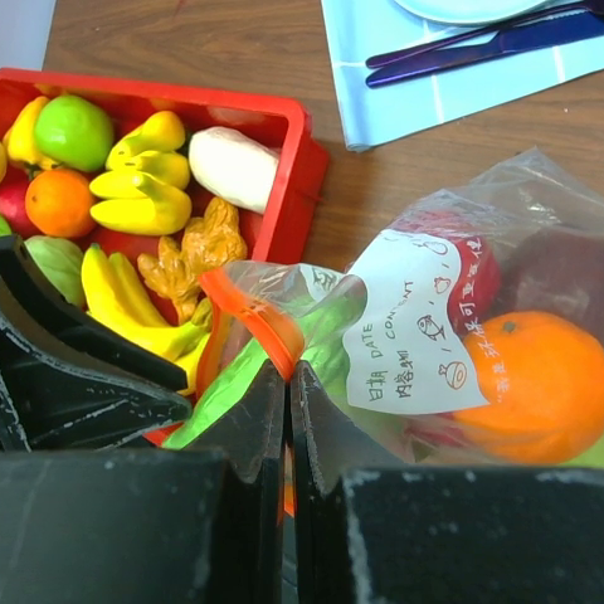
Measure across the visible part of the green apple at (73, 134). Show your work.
Actual size: about 6.8 cm
Edge pixels: (60, 162), (90, 103)
Size in pixels = sqrt((90 - 60)^2 + (162 - 103)^2) = 66 px
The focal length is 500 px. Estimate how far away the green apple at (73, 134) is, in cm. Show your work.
Depth = focal length * actual size / size in pixels = 500 * 6.8 / 66 = 51.5 cm
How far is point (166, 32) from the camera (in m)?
0.529
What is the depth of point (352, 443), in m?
0.085
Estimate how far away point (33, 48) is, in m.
0.650
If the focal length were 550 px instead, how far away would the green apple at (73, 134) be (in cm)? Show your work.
Depth = focal length * actual size / size in pixels = 550 * 6.8 / 66 = 56.7 cm
